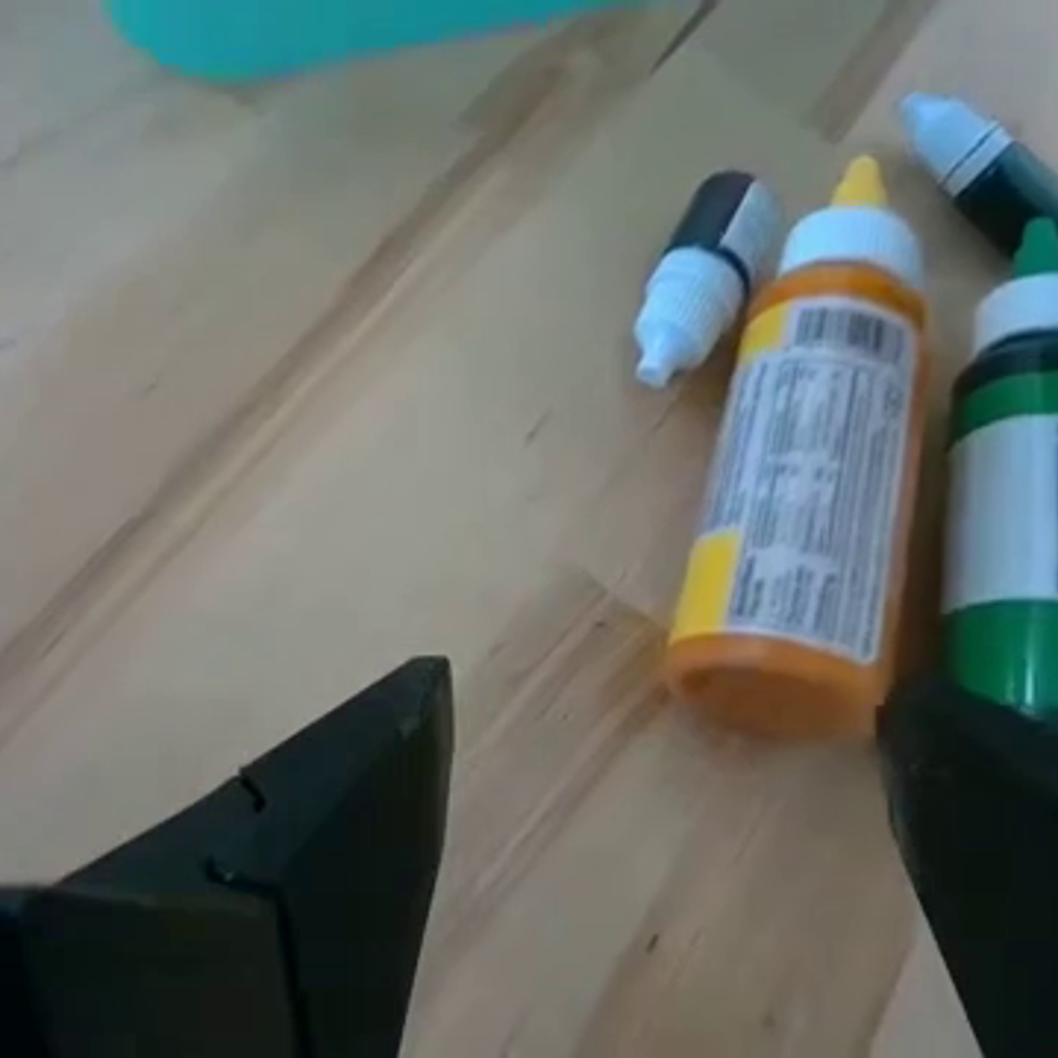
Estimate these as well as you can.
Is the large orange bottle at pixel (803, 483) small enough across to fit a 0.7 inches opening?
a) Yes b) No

b) No

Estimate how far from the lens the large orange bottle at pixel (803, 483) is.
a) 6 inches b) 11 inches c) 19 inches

a) 6 inches

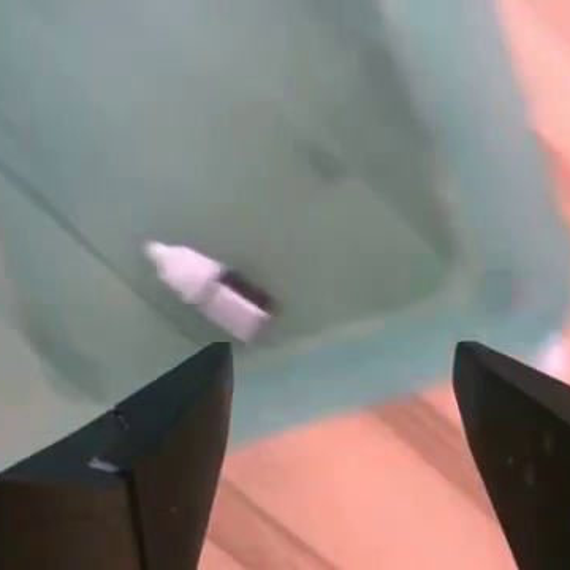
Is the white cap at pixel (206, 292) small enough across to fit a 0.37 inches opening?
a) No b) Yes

a) No

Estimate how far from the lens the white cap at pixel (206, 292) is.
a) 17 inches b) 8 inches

b) 8 inches

